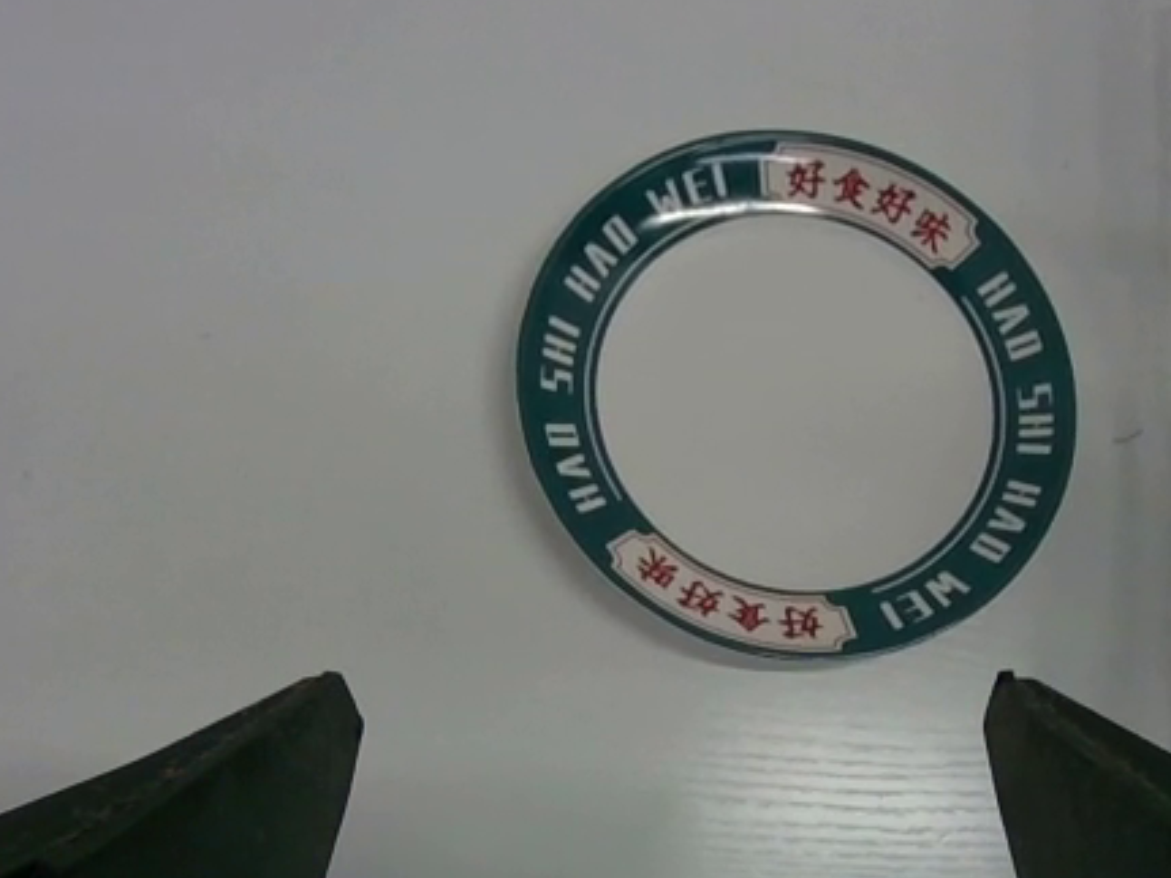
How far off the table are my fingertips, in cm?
18 centimeters
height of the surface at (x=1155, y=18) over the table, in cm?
0 centimeters
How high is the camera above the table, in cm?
32 centimeters
